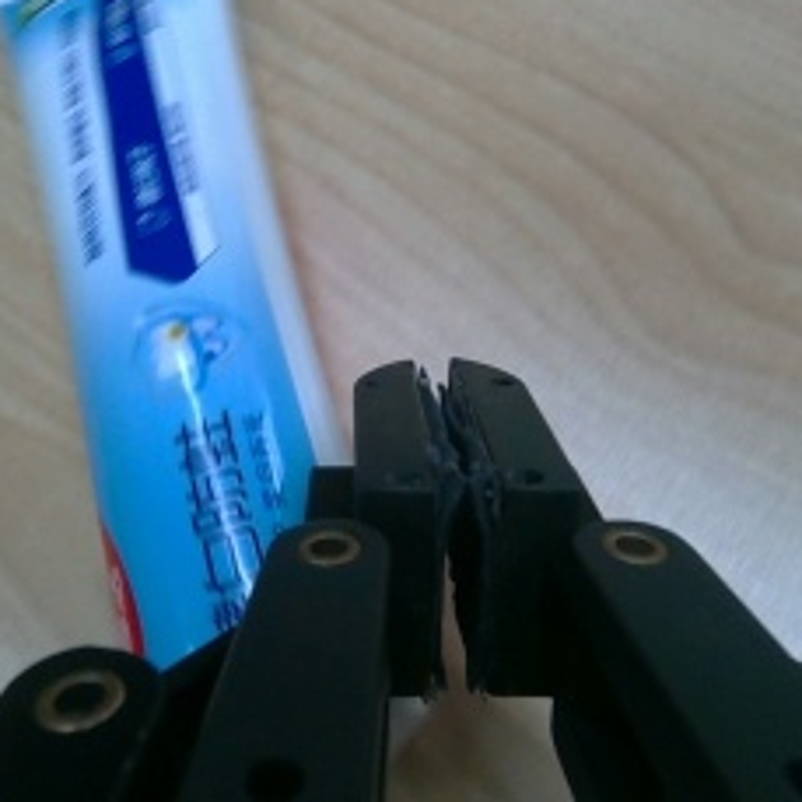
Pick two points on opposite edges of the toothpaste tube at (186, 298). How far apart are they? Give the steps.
True size ≈ 4.1 cm
Opposite edges: (71, 323), (290, 277)
Size in pixels = √((290 - 71)² + (323 - 277)²) = 224 px
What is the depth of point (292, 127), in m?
0.165
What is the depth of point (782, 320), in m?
0.131
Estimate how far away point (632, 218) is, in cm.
14.3
